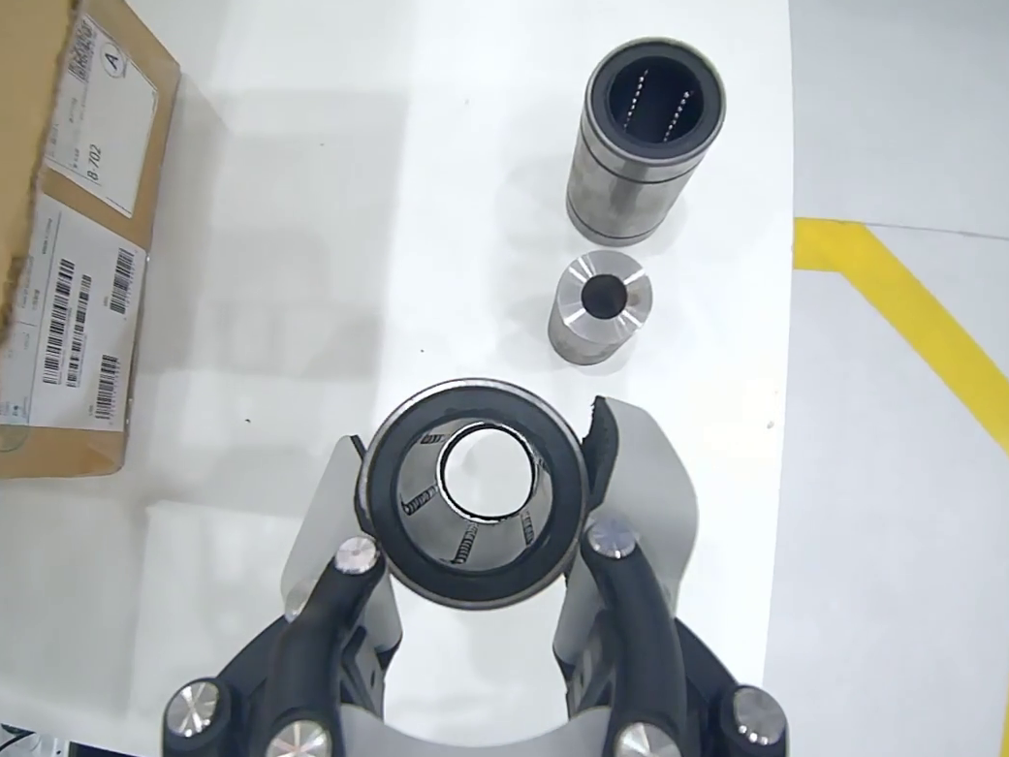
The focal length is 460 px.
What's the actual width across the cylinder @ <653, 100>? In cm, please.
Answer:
4.6 centimetres.
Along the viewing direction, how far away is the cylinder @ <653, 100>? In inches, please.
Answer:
7.1 inches.
